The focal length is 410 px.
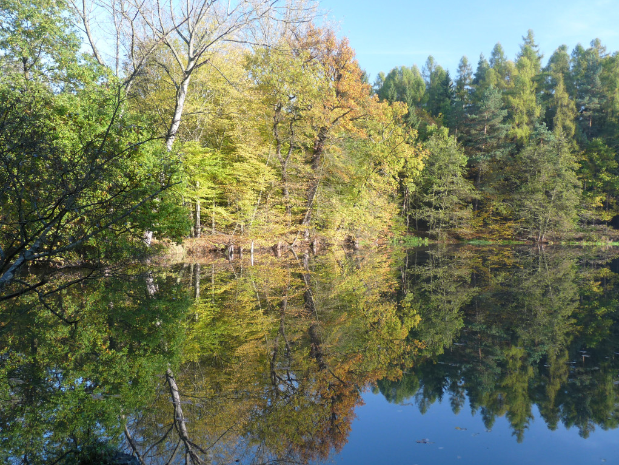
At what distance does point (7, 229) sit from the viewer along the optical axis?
30.1ft

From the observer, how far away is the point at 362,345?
630cm

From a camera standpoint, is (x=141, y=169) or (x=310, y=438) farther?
(x=141, y=169)

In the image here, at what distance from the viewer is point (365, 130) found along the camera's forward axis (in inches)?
943

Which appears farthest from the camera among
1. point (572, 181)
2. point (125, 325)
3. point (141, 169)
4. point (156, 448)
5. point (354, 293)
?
point (572, 181)

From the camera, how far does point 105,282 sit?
41.3ft

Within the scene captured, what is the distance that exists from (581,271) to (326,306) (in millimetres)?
12164

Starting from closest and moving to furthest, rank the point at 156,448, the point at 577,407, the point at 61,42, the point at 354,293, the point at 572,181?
the point at 156,448 < the point at 577,407 < the point at 354,293 < the point at 61,42 < the point at 572,181

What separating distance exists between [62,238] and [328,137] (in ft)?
61.9

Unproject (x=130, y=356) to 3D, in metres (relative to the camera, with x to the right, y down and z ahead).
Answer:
(-2.38, 1.64, 5.38)

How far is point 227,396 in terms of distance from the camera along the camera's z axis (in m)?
4.22

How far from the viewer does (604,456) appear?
11.2 feet

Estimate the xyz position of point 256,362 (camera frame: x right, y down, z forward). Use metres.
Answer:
(-0.70, 1.69, 5.33)

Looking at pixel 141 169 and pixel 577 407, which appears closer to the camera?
pixel 577 407

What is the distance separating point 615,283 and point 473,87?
40.7 m

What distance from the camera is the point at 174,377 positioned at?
4718mm

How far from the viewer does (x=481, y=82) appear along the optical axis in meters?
47.3

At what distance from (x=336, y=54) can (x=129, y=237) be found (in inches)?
595

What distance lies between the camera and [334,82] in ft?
73.9

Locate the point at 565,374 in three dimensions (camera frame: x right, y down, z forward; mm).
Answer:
(3143, 1748, 5177)

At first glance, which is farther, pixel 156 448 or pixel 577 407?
pixel 577 407

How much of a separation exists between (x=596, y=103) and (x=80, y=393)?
48.9 meters

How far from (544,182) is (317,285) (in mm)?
29932
